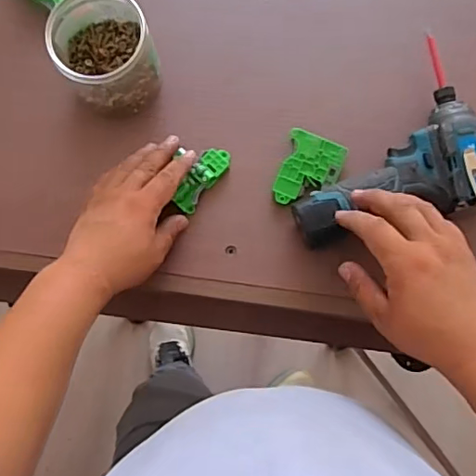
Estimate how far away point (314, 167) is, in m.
0.551
